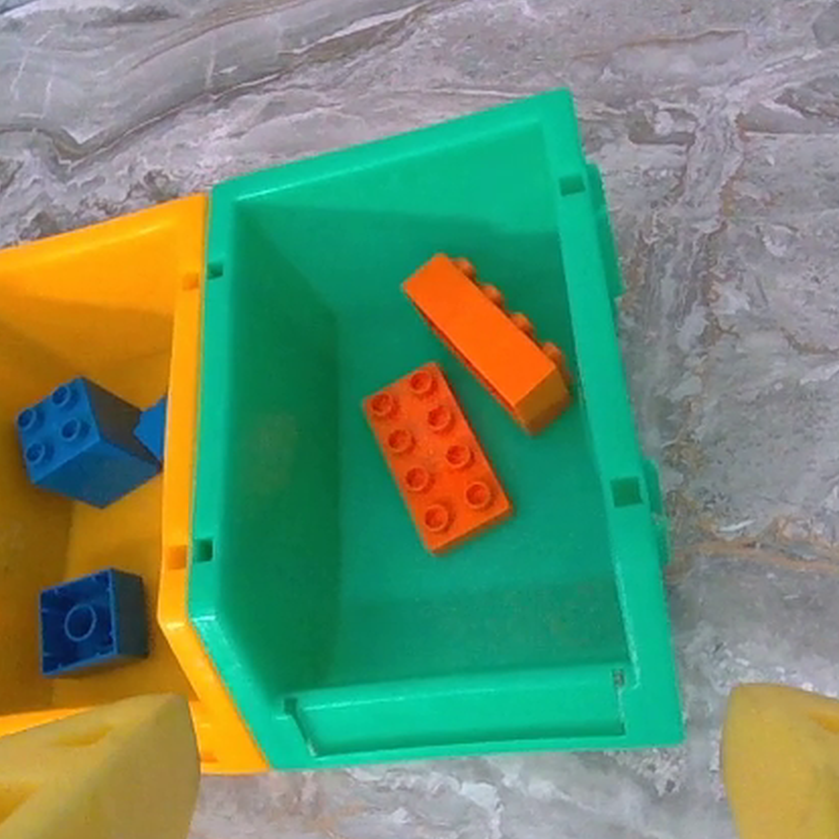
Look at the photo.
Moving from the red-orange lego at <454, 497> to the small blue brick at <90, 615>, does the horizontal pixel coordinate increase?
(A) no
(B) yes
(A) no
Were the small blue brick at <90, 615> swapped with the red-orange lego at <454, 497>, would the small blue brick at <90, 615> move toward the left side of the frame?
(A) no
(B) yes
(A) no
